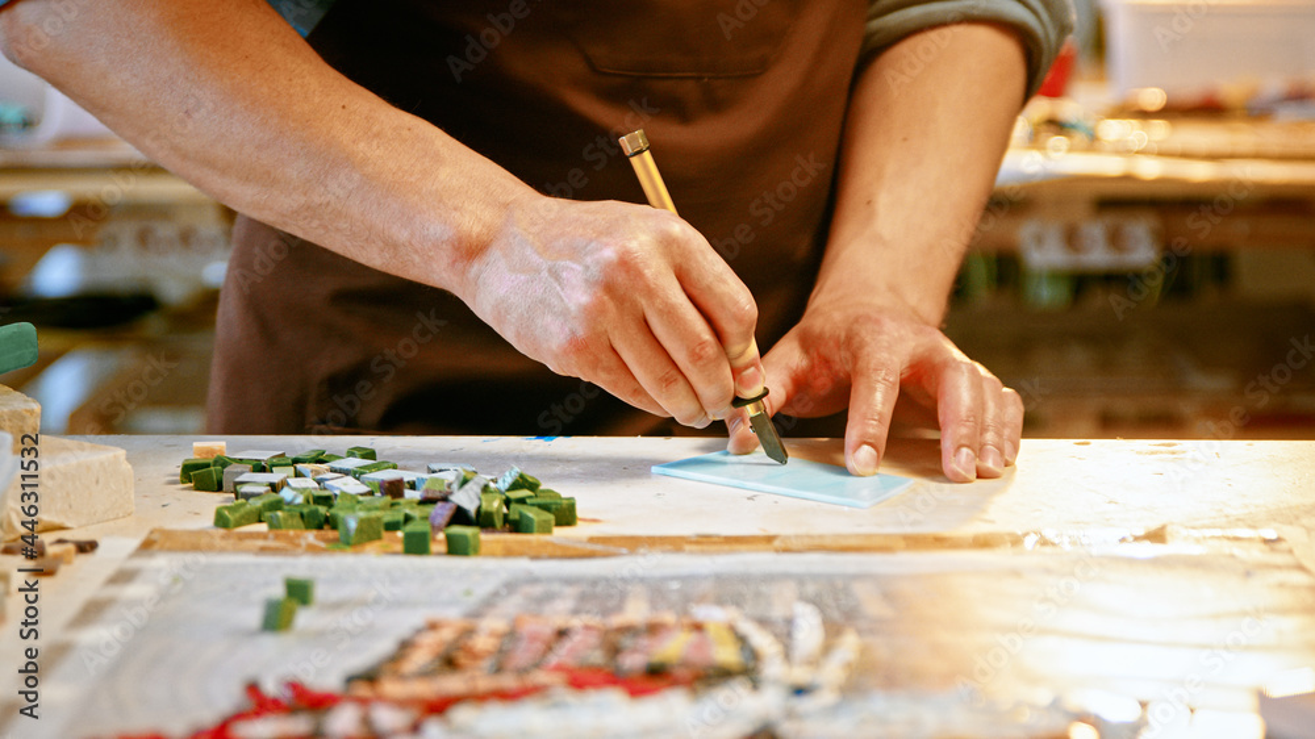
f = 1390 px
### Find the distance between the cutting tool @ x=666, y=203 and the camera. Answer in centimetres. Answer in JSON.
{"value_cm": 64}

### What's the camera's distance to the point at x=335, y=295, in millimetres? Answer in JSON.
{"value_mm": 774}

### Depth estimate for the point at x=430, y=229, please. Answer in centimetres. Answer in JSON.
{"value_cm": 61}

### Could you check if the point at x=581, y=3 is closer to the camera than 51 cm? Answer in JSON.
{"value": false}

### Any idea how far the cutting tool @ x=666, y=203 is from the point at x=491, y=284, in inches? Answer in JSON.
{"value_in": 3}

